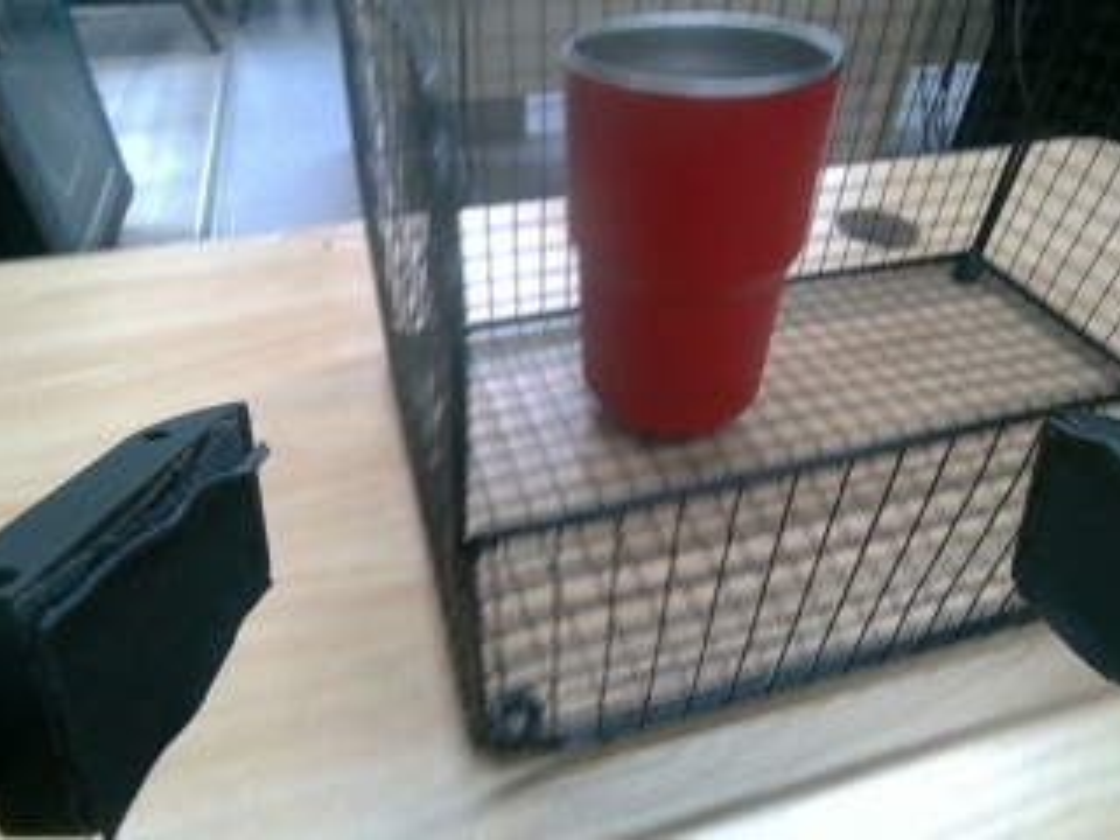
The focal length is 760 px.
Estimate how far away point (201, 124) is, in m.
2.163
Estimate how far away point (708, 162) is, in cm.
21.1
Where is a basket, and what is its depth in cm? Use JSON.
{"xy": [1048, 267], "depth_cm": 42.8}
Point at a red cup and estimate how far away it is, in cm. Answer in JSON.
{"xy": [701, 89], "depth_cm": 20.0}
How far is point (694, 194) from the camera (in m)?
0.217
